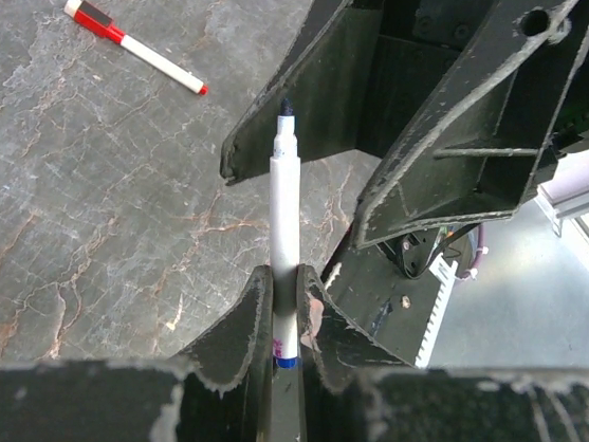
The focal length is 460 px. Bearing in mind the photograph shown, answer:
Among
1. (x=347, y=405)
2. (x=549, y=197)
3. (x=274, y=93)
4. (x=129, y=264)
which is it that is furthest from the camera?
(x=549, y=197)

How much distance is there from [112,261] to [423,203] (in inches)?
8.06

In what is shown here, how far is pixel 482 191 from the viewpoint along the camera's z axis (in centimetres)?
16.6

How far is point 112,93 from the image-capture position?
320mm

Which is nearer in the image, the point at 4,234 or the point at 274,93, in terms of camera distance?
the point at 274,93

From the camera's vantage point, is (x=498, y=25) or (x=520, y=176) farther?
(x=520, y=176)

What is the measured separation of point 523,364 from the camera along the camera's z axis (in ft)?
1.70

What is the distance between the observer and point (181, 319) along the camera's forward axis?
0.29 meters

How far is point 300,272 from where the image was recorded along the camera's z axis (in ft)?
0.44

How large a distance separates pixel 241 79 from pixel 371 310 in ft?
0.77

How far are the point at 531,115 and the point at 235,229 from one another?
0.757ft

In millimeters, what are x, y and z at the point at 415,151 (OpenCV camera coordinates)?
(33, -19, 123)

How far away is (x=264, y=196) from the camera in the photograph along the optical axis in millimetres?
373

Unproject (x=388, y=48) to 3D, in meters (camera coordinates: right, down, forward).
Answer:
(0.038, -0.069, 0.182)

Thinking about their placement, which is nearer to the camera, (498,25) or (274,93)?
(498,25)

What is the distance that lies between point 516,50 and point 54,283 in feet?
0.81

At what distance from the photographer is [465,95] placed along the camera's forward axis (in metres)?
0.12

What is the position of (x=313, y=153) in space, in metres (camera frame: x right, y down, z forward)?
(0.007, -0.026, 0.180)

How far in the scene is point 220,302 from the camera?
31.2cm

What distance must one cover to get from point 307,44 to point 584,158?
27.24 inches

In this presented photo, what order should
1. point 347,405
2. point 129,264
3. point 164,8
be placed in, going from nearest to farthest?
point 347,405
point 129,264
point 164,8

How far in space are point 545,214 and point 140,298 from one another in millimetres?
660

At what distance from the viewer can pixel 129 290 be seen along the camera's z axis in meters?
0.28
